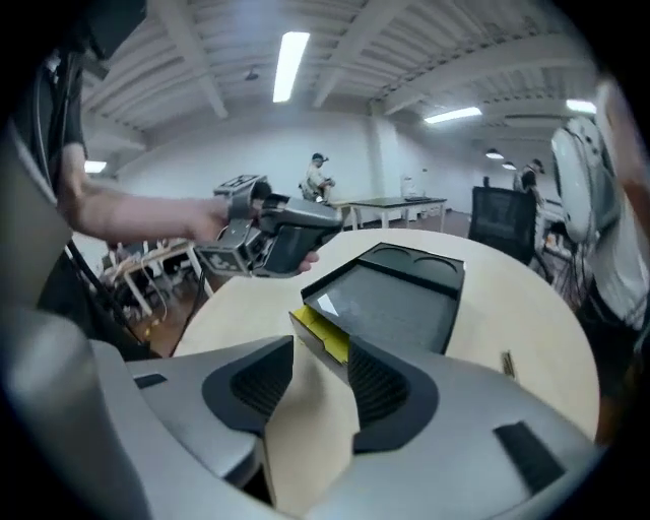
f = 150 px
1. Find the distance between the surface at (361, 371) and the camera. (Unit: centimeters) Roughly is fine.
8cm.
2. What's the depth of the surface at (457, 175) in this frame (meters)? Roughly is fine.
3.26m.
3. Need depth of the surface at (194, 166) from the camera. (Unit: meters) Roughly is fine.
2.02m.
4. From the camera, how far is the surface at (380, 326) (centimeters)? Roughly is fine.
17cm.
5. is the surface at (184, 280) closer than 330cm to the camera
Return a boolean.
True
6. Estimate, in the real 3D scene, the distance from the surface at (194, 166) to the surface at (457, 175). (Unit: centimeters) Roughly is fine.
640cm.
